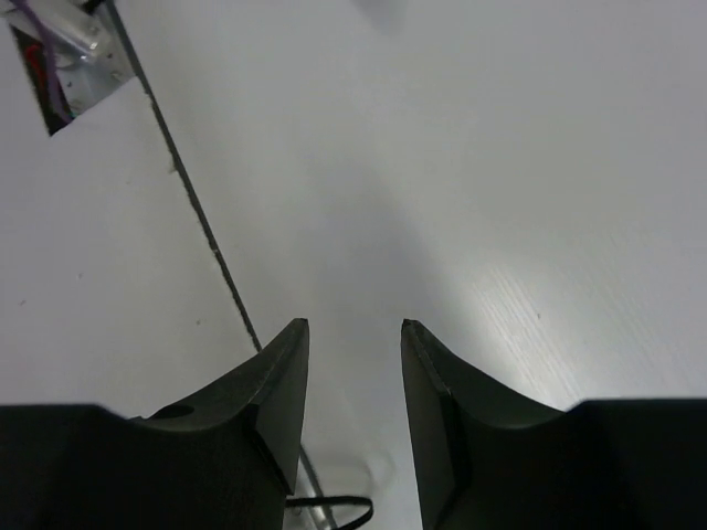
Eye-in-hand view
Q1. Tell me how far it is between the spot at pixel (86, 188) and the spot at pixel (531, 201). Answer in millimetres. A rough figure will do. Write numbers in words.
A1. four hundred sixty-nine millimetres

Q2. How far does the camera sit from the spot at pixel (86, 188) (millimetres)? A rough figure will do. Write numbers in words.
A2. four hundred eighty-two millimetres

Q3. I'm wondering how far the spot at pixel (224, 116) is from the spot at pixel (40, 357). Answer in millimetres. A rough figure will do. Write numbers in words.
A3. three hundred thirty-three millimetres

Q4. distance from camera to the spot at pixel (170, 32) (millimetres)? A rough figure will do. Write numbers in words.
A4. four hundred eighty-six millimetres

Q5. What's the length of the vector from the spot at pixel (303, 380) to the spot at pixel (398, 81) (millimetres)? A rough figure will do. Write numbers in words.
A5. three hundred forty-nine millimetres

